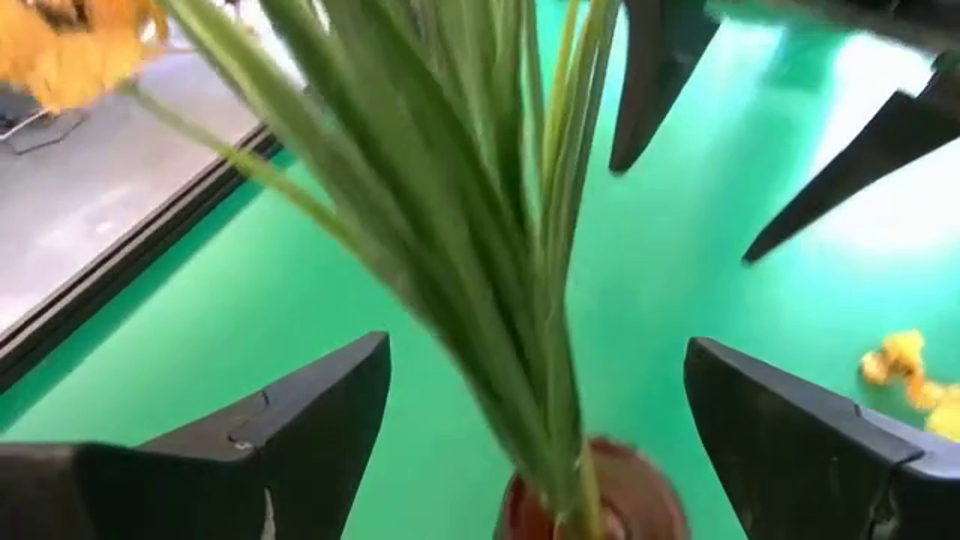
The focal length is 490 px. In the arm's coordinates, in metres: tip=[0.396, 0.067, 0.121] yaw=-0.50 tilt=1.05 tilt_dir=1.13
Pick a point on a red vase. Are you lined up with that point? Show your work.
Red vase: at (645, 516)
Spot straight below the gripper: (541, 514)
Offset right in the picture: about 0.025 m
Offset up in the picture: about -0.026 m
Picture right, in the arm's axes = (cos(yaw), sin(yaw)) = (cos(-0.50), sin(-0.50)) = (0.878, -0.479)
Picture up, in the arm's axes = (-sin(yaw), cos(yaw)) = (0.479, 0.878)
Move = offset right * picture right + offset up * picture up = 0.025 * (0.878, -0.479) + (-0.026) * (0.479, 0.878) = (0.009, -0.035) m
Goal = tip + move = (0.396, 0.067) + (0.009, -0.035) = (0.405, 0.032) m
Distance to move = sqrt(0.009^2 + (-0.035)^2) = 0.036 m
Lined up (within 0.02 m)? 0.036 >= 0.02, so no
